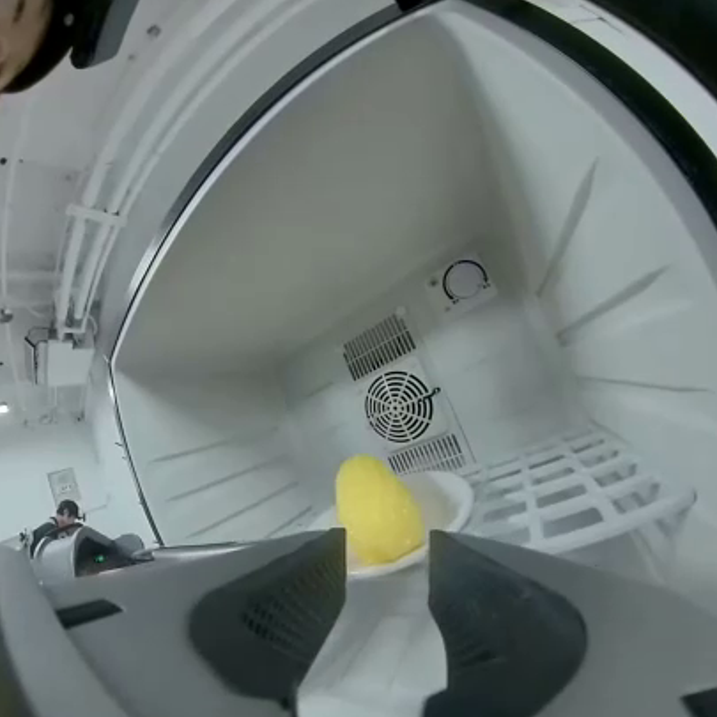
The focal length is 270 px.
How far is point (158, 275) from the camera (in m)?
0.141
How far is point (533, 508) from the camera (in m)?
0.132
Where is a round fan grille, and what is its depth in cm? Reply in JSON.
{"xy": [399, 400], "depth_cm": 29.0}
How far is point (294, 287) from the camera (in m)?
0.228
